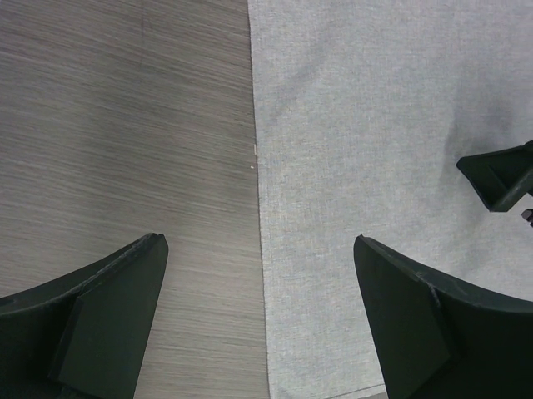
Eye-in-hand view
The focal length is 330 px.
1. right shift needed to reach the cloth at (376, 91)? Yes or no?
yes
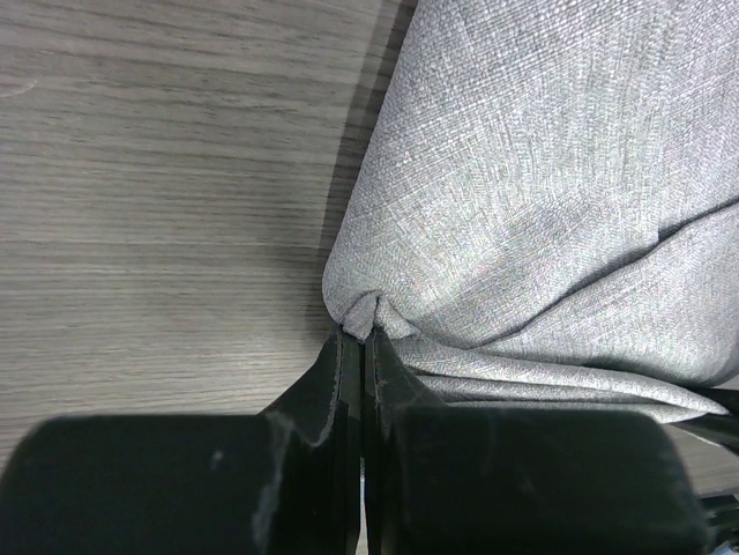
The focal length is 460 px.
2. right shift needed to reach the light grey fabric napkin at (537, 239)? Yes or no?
yes
